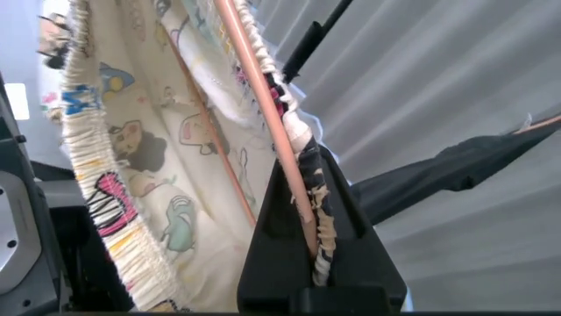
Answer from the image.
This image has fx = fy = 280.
the spot at pixel (26, 58) further than 71 cm from cam
Yep

If I'm looking through this camera, how far away is the spot at pixel (372, 71) in cm? A rough figure will do. Reply in plain English.
It's about 127 cm away.

how far away is the spot at pixel (494, 271) from the camera in this shot
(in cm) A rough figure will do. Reply in plain English.
The spot at pixel (494, 271) sits about 100 cm away.

